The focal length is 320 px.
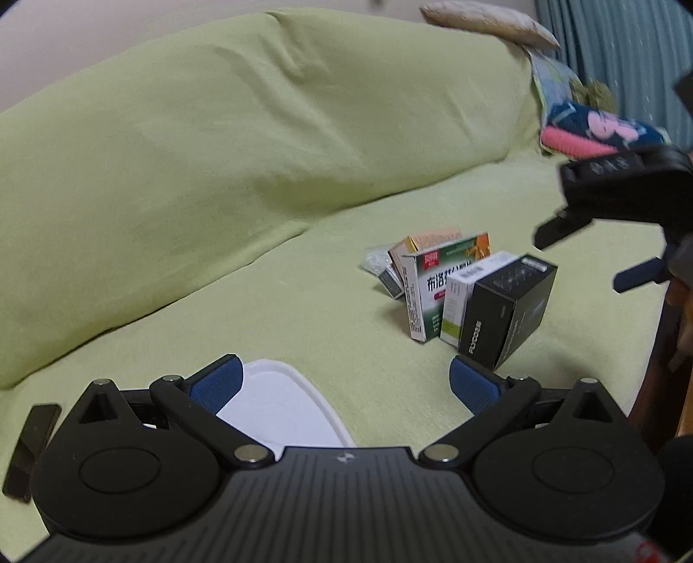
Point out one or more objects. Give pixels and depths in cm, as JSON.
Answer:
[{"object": "green sofa cover", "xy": [216, 173], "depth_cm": 47.8}, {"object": "black box", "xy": [504, 312], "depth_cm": 25.0}, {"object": "white tray", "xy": [299, 381], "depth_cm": 28.7}]

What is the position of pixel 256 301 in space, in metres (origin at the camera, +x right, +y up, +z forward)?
(-0.130, -0.027, 0.447)

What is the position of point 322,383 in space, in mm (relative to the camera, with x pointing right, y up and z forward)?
(-25, -97, 302)

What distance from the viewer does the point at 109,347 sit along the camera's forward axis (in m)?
0.40

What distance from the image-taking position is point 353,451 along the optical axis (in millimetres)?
61

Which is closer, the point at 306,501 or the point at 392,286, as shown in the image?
the point at 306,501

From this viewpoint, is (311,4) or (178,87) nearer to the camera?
(178,87)

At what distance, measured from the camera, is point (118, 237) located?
401 mm

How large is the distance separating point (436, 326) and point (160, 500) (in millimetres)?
308

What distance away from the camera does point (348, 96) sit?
57.8cm

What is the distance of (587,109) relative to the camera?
2.734 ft

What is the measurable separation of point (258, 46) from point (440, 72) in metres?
0.44

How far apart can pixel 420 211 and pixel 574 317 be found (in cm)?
38.6

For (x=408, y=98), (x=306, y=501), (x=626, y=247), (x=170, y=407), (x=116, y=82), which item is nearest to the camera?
(x=306, y=501)

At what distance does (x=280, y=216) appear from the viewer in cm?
59.9

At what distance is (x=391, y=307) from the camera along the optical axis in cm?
39.2

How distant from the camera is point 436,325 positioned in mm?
322

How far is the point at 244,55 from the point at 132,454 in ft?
2.00
